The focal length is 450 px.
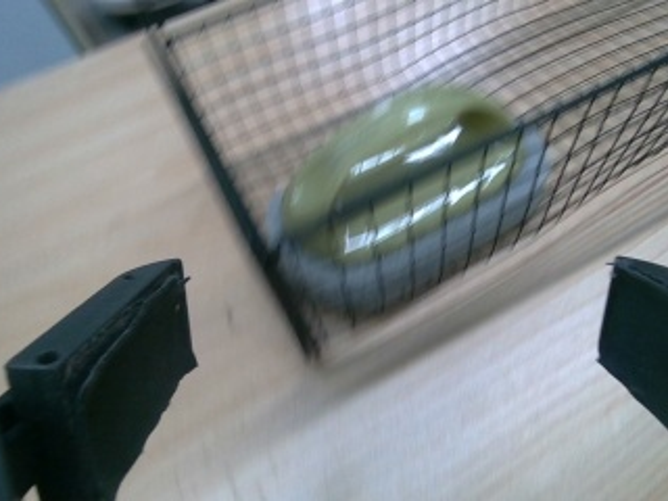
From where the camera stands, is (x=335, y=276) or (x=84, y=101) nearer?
(x=335, y=276)

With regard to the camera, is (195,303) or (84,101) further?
(84,101)

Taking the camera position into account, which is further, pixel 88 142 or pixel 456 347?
pixel 88 142

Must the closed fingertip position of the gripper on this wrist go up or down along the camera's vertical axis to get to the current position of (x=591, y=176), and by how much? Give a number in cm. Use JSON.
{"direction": "up", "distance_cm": 4.5}

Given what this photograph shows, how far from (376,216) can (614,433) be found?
11.7cm

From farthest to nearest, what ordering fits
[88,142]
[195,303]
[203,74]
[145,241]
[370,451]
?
[203,74], [88,142], [145,241], [195,303], [370,451]

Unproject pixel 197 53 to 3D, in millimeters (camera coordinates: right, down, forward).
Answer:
(-105, -152, 351)

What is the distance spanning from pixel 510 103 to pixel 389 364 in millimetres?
173

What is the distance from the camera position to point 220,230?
24.2 cm

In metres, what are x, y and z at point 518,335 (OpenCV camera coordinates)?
(0.076, 0.035, 0.183)

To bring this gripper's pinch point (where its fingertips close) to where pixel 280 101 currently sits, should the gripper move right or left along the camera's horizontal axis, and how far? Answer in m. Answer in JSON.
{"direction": "left", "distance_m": 0.047}

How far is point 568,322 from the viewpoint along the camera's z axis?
18.2 centimetres

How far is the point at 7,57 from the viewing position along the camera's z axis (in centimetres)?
107.7

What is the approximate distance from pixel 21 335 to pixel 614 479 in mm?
260

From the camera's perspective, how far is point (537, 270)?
19.8 centimetres

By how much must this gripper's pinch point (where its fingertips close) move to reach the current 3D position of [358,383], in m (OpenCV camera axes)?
(-0.003, 0.046, 0.069)

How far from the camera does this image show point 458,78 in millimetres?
282

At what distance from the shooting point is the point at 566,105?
0.137 metres

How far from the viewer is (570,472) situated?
5.99 inches

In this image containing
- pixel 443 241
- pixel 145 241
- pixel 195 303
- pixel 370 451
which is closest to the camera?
pixel 370 451

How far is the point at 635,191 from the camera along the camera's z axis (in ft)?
0.702

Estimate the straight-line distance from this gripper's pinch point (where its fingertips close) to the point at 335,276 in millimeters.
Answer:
68

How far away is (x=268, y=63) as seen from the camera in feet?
1.068

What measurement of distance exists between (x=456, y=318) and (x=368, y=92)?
0.162 m

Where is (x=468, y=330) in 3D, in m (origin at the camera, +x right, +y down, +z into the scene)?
(0.056, 0.034, 0.188)

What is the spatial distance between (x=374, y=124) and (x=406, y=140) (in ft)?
0.058

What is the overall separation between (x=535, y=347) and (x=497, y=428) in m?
0.037
